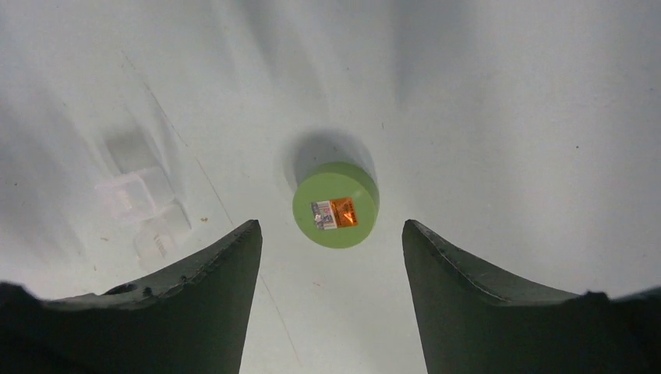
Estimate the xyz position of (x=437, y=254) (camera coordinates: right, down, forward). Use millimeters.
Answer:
(32, 20, 101)

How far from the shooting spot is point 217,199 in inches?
8.96

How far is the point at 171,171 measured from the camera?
0.746 feet

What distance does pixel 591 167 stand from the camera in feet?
0.552

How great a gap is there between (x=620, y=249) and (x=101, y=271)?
371 mm

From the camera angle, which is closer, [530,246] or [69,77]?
[530,246]

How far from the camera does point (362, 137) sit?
0.189 m

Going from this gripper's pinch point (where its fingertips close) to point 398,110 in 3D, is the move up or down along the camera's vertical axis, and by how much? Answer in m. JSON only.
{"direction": "up", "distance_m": 0.059}

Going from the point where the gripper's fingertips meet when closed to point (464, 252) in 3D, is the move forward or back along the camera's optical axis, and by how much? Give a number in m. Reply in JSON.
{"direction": "back", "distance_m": 0.045}

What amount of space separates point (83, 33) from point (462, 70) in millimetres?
222

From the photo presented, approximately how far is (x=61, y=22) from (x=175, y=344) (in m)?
0.231

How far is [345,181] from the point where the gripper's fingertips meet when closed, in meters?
0.040

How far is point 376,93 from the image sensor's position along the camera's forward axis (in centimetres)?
17.7

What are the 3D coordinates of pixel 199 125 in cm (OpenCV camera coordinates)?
(-8.4, -3.9, 20.9)

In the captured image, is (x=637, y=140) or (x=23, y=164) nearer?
(x=637, y=140)

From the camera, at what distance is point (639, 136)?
15.8 cm

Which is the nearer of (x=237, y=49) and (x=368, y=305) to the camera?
(x=237, y=49)

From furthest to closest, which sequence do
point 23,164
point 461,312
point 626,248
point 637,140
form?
point 23,164 > point 626,248 > point 637,140 > point 461,312

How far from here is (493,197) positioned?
18.5 centimetres

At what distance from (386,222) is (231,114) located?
11.4cm

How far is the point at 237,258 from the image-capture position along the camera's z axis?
0.110 metres

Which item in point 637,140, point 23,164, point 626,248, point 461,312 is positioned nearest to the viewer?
point 461,312

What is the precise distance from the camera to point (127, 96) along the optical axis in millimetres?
212

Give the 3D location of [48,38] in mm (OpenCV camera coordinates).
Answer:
(-179, -94, 208)

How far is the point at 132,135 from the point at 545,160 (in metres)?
0.250

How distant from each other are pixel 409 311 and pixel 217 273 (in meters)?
0.173

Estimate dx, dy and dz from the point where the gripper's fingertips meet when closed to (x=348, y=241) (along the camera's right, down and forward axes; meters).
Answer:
(0.009, 0.014, 0.047)
